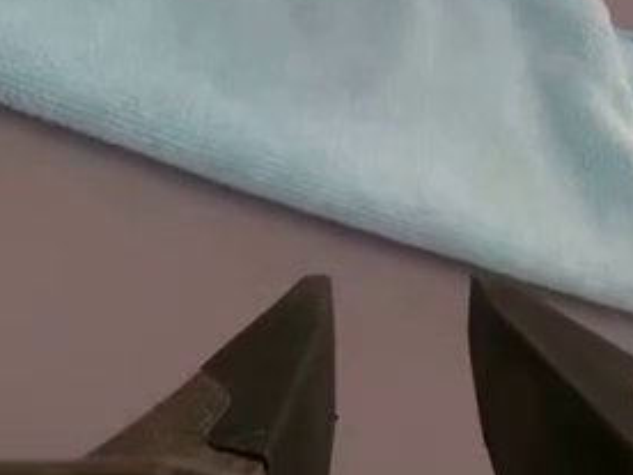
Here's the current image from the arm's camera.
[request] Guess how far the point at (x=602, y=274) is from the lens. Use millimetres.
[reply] 283 mm
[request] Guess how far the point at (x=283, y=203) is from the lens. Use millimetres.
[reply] 239 mm
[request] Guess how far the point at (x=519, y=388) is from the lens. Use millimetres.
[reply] 84 mm
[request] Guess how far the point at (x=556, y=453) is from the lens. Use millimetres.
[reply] 75 mm
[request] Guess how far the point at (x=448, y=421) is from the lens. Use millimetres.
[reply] 250 mm
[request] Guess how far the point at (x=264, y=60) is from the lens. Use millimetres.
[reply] 248 mm
